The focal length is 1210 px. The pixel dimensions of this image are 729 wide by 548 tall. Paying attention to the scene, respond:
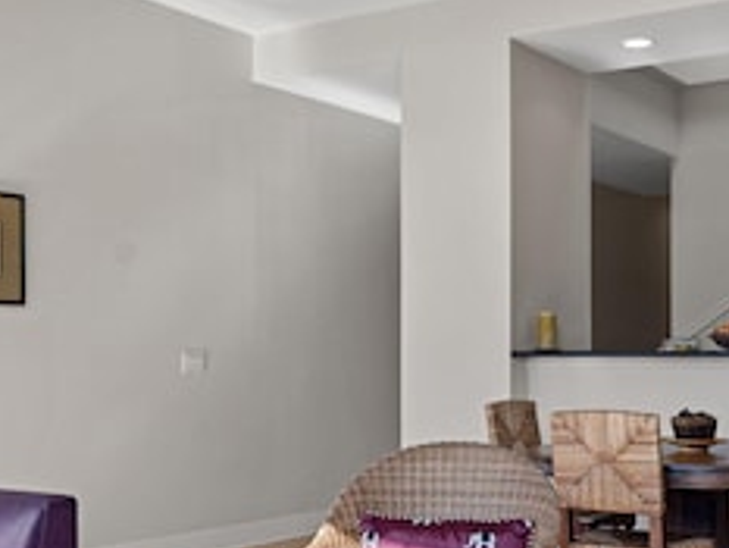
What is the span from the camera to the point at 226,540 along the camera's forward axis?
7053 mm

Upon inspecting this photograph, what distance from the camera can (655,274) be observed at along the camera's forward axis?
12.1 meters

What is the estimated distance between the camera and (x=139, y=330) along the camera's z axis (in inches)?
262

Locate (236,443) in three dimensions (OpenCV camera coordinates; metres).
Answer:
(-0.76, 1.01, 7.21)

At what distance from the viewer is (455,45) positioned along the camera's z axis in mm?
6465

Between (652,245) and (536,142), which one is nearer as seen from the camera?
(536,142)

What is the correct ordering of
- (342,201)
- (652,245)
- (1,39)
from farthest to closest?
(652,245), (342,201), (1,39)

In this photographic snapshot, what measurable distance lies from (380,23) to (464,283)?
1.54 m

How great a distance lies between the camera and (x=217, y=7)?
687cm

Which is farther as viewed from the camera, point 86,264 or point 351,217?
point 351,217

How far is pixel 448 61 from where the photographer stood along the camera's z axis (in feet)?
21.3

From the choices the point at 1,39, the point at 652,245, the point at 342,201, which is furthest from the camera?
the point at 652,245

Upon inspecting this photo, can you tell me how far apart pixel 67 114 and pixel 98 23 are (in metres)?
0.54

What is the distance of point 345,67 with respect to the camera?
6995 mm

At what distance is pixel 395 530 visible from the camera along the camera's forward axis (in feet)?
9.52

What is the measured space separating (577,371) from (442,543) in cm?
338

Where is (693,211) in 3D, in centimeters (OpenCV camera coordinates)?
(252, -48, 920)

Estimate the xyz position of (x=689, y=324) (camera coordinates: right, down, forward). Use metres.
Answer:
(2.48, 0.38, 9.08)

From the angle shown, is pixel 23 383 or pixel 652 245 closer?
pixel 23 383

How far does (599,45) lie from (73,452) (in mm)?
3430

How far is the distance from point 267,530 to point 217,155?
7.45 feet

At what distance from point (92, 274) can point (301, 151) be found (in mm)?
1873

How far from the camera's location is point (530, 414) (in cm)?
547
